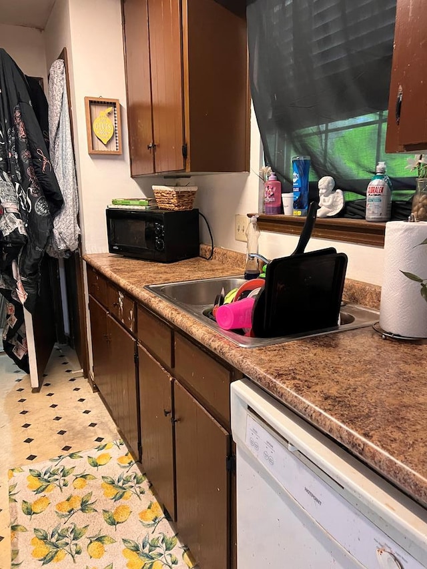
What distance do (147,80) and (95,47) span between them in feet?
1.61

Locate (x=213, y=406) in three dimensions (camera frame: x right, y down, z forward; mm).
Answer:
(1, 329, 1151)

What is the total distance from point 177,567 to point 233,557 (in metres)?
0.47

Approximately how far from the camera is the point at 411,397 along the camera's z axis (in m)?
0.76

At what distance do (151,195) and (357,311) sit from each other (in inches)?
70.1

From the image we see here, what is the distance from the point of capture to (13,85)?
94.0 inches

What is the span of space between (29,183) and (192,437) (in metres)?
1.84

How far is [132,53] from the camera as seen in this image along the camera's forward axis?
2.34m

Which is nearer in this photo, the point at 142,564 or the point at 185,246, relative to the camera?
the point at 142,564

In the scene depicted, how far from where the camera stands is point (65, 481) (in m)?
1.92

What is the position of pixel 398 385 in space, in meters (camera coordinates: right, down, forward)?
(0.35, 0.19, 0.81)

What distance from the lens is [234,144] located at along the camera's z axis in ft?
6.38

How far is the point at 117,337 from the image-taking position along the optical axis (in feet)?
6.76

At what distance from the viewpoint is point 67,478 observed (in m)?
1.94

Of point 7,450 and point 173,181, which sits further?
point 173,181

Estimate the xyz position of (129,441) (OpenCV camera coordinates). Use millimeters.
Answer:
(-400, 752, 2041)

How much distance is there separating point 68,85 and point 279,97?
1477 millimetres

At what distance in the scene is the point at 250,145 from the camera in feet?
6.42

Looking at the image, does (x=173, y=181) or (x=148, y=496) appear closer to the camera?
(x=148, y=496)

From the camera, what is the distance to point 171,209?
2.29 meters

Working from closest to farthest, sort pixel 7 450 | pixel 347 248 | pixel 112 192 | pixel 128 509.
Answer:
pixel 347 248, pixel 128 509, pixel 7 450, pixel 112 192

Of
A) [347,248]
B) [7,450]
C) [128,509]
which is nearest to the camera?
[347,248]

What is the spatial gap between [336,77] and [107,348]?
5.42 feet
